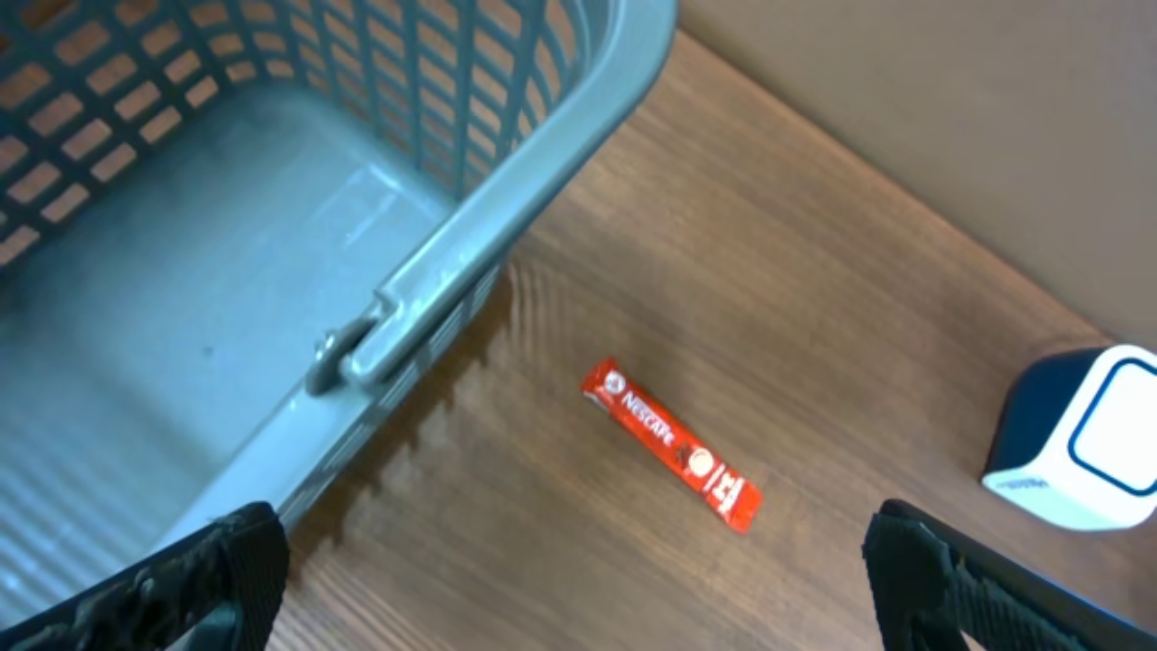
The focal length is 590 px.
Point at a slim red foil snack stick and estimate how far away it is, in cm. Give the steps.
Pixel: (733, 496)
Opposite edges: (593, 369), (753, 516)
Apparent size = sqrt((753 - 593)^2 + (516 - 369)^2) = 217 px
True size: about 15.6 cm
Distance from the camera = focal length * true size / apparent size = 590 * 15.6 / 217 = 42.4 cm
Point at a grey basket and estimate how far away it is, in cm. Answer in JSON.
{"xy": [286, 161], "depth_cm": 40.3}
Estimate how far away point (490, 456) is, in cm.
40.6
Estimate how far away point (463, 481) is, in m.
0.399
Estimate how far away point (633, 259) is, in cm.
46.0
